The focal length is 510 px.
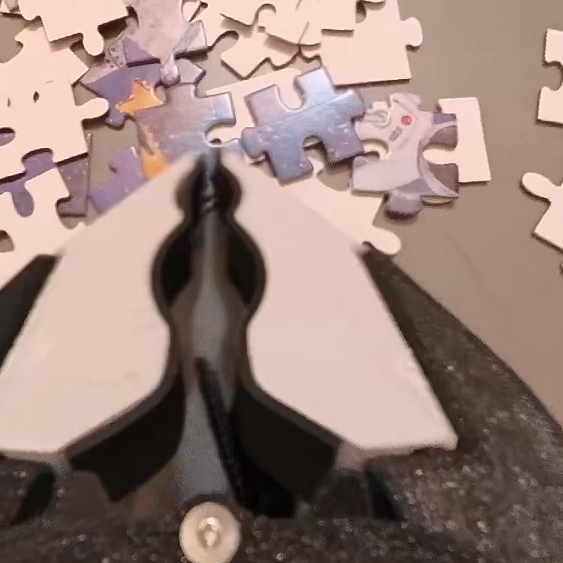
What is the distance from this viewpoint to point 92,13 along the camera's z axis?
0.15 meters

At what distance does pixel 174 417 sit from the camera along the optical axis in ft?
0.25

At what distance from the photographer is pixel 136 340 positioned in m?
0.08

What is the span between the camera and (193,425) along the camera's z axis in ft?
0.48

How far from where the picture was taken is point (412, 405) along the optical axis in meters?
0.07
